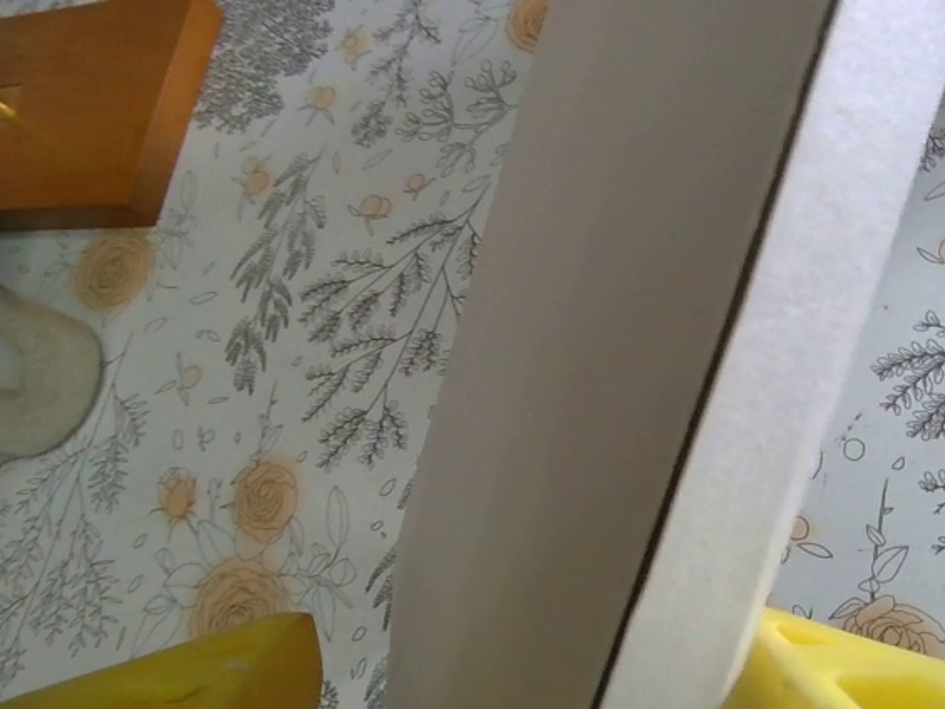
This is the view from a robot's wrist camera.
- Find the left/right offset of the orange wooden block relative to the tips of the gripper. Answer in centimeters.
- left 19.3 cm
- Homework: in the wrist camera image, how far above or below the gripper axis is the orange wooden block, in centimeters?
- up 7.6 cm
- What's the distance to the orange wooden block from the camera position, in centimeters?
- approx. 30.5 cm
